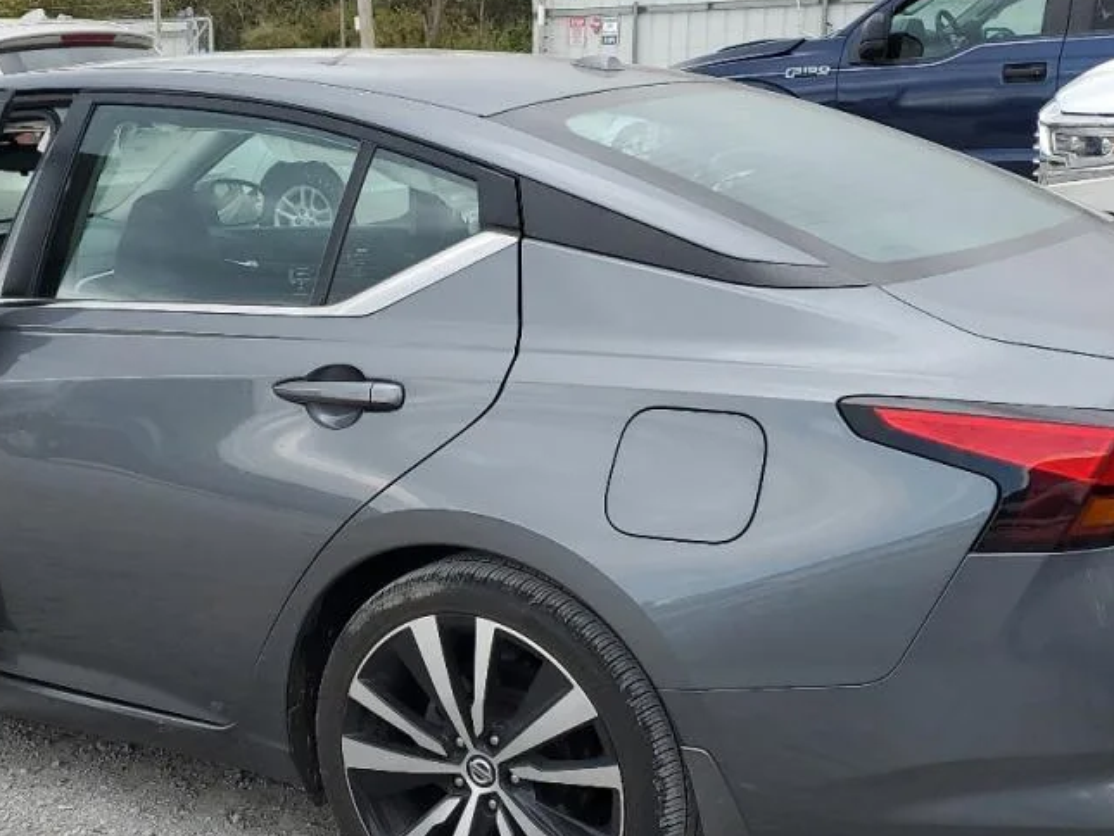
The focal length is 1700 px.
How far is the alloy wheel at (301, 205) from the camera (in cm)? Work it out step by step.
Opposite edges: (269, 200), (341, 200)
Real size ≈ 13.5 cm
Size in the image = 341 - 269 = 72 px
Distance = focal length * real size / size in the image = 1700 * 13.5 / 72 = 318.8 cm
